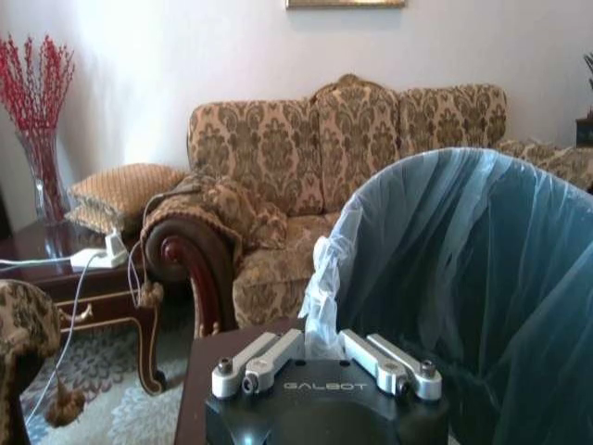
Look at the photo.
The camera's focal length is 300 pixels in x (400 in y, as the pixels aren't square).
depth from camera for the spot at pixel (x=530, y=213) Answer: 0.27 m
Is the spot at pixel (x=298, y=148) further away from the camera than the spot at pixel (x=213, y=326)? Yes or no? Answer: yes
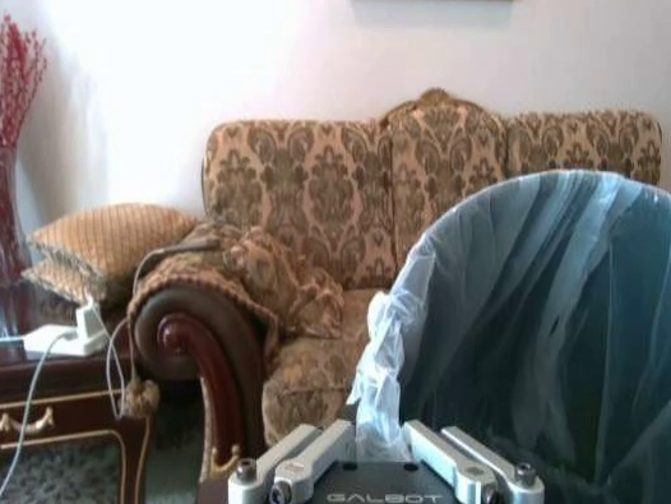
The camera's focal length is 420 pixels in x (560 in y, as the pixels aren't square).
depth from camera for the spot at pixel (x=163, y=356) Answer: 1.10 m
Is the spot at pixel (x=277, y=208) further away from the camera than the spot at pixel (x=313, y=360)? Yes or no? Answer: yes
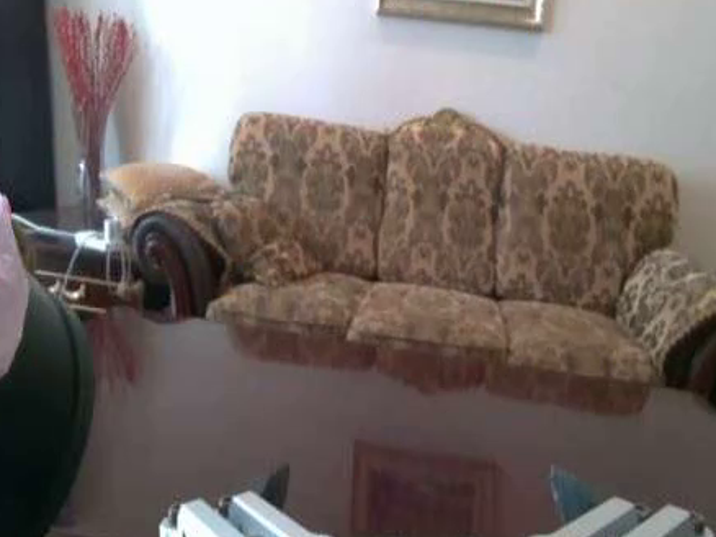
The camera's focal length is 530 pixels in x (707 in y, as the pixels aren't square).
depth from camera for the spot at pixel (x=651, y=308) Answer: 1.93 m
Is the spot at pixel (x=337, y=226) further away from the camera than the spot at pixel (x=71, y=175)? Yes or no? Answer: no
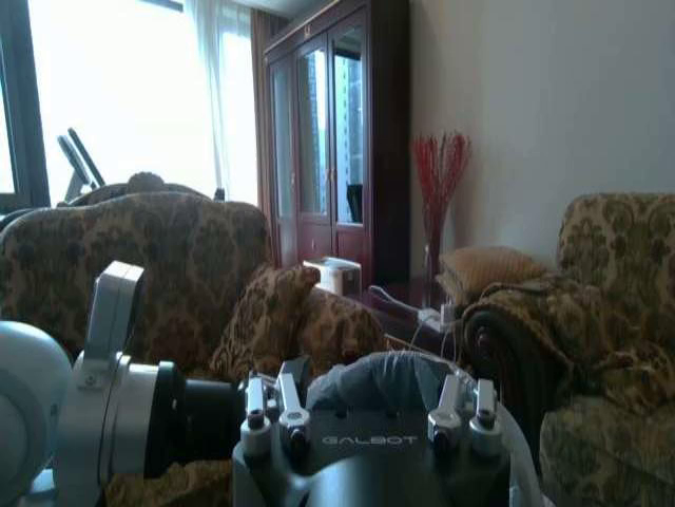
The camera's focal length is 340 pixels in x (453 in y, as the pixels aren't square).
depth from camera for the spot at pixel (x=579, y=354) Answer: 1.19 m
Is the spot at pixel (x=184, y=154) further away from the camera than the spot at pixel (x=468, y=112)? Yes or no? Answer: yes
